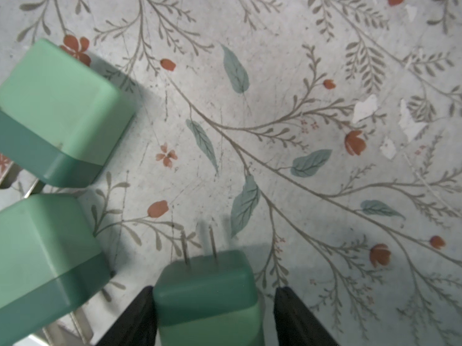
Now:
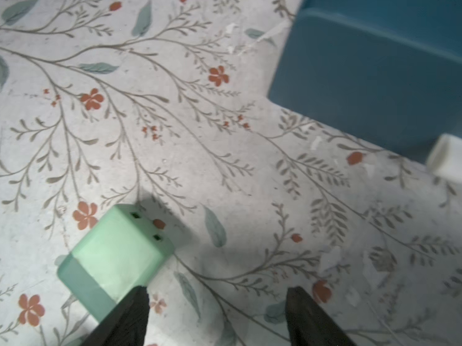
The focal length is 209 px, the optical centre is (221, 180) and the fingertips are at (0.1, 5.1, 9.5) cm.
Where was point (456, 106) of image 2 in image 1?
out of view
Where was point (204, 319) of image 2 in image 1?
[222, 173]
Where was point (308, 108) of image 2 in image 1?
out of view
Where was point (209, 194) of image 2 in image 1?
[229, 31]
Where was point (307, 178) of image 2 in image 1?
[343, 19]
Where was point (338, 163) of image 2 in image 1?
[377, 3]
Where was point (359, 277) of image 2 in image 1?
[396, 128]
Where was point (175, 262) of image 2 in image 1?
[188, 109]
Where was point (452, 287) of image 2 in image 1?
out of view
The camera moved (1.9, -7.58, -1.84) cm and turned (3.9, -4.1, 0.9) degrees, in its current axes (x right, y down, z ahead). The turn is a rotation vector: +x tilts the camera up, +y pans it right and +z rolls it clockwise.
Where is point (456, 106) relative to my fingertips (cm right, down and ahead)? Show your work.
In image 1: out of view, so can't triangulate
Estimated depth ≈ 8.4 cm
Right of the camera ≈ 9.4 cm
Down from the camera ≈ -2.8 cm
Offset = (right, down, depth) - fingertips = (9.4, -2.8, 8.4) - (0.1, 5.1, 9.5) = (9.3, -7.9, -1.1) cm
Between the fingers? no
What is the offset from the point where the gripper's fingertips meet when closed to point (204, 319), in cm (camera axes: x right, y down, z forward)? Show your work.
In image 1: (222, 173)
Lens distortion: small
Corrected for the turn = (222, 173) rotated by (-3.9, 4.1, -0.9) degrees = (237, 187)
Parallax in y = 187 - 319 = -132 px
Pixels from centre = 187 - 180 = 7 px
Depth = (focal length * move down - pixels from centre * move ahead) / parallax = (209 * (-7.58) - 7 * (-1.84)) / (-132) = (-1584.22 - (-12.88)) / (-132) = -1571.34 / (-132) = 11.9 cm
Right of the camera ≈ -1.0 cm
Down from the camera ≈ 7.4 cm
Offset = (right, down, depth) - fingertips = (-1.0, 7.4, 11.9) - (0.1, 5.1, 9.5) = (-1.1, 2.3, 2.4) cm
Between the fingers? no
